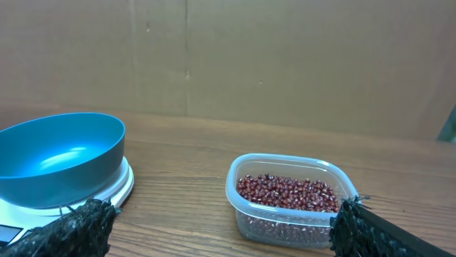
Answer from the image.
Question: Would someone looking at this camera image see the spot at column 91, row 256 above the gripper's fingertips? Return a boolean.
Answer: False.

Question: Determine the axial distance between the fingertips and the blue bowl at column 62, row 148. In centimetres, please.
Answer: 24.9 centimetres along the approach axis.

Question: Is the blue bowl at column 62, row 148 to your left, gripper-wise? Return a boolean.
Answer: True

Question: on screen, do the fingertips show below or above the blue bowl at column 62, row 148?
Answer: The fingertips appear below the blue bowl at column 62, row 148 in the 2D image.

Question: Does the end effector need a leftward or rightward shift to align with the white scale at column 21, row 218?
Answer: Left, as far as I can tell.

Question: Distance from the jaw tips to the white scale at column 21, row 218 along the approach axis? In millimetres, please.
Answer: 135 millimetres more.

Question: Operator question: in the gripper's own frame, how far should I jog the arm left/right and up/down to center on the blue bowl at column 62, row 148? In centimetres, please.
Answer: The alignment correction needed for the blue bowl at column 62, row 148 in the gripper's frame is 26.7 centimetres to the left and 11.5 centimetres down.

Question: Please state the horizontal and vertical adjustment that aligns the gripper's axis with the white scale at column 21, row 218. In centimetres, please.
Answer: The gripper should go 25.1 centimetres to the left and 14.7 centimetres down.

